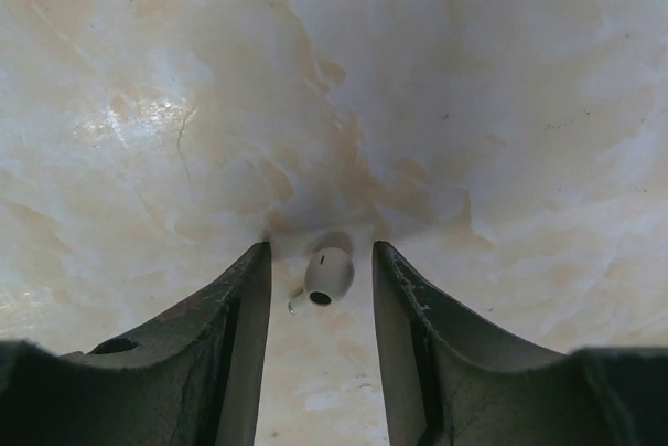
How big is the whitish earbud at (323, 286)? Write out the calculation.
Physical size ≈ 2.0 cm
Edges: (313, 307), (341, 249)
Size in the image = √((341 − 313)² + (307 − 249)²) = 64 px
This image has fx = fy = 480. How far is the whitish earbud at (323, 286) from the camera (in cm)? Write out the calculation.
Depth = focal length × physical size / size in the image = 480 × 2.0 / 64 = 15.0 cm
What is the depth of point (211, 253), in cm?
14.9
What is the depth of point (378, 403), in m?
0.207
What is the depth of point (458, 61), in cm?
12.1
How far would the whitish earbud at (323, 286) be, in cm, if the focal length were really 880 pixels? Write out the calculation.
Depth = focal length × physical size / size in the image = 880 × 2.0 / 64 = 27.5 cm
